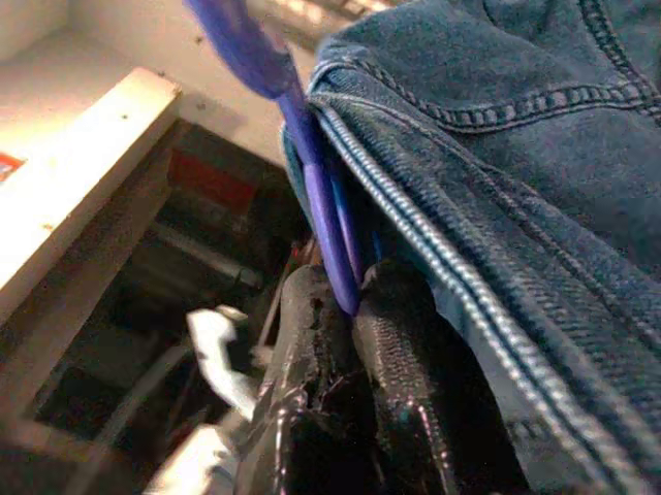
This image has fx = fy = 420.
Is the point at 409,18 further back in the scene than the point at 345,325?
Yes.
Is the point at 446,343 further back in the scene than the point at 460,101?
No.
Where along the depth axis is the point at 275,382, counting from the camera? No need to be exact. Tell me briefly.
It's 6 cm away.
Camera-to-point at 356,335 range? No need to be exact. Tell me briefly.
Close to 7 cm.
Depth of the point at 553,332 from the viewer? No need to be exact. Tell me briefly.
Close to 6 cm.
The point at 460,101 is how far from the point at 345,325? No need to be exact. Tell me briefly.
Just about 11 cm.
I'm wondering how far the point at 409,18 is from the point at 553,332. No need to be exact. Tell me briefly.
Estimated: 14 cm.
